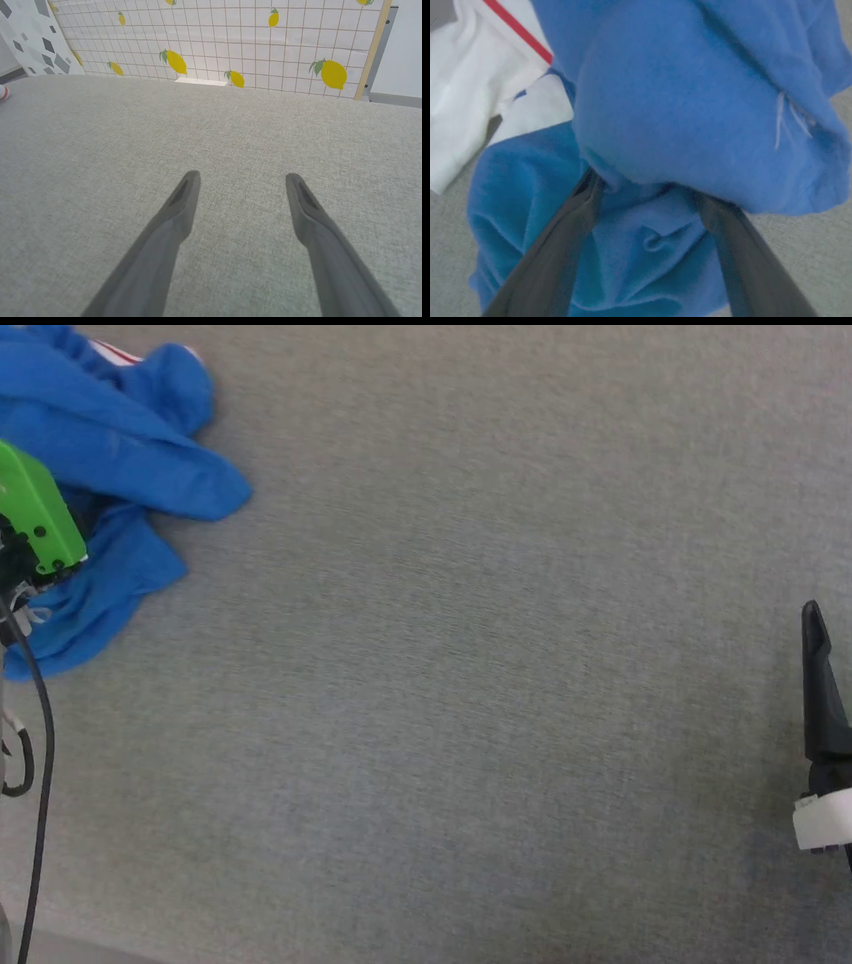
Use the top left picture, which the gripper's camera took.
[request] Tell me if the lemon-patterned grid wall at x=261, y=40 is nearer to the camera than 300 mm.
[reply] no
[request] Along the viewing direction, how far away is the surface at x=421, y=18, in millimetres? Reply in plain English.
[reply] Roughly 577 mm from the viewpoint.
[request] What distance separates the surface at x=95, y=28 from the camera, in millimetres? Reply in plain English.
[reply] 933 mm from the camera.
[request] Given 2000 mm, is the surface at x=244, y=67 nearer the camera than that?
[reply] yes
